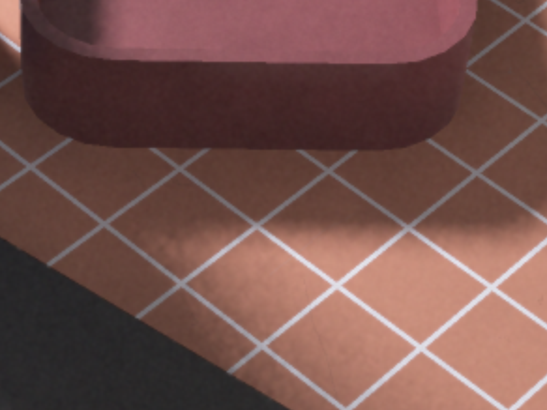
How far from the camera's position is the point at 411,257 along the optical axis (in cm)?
70.8

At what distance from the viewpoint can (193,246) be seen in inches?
27.78

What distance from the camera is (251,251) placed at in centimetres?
70.5

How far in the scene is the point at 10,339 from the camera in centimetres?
66.1

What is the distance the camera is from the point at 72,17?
2.518 feet

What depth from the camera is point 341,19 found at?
30.51 inches

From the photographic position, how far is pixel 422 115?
732mm
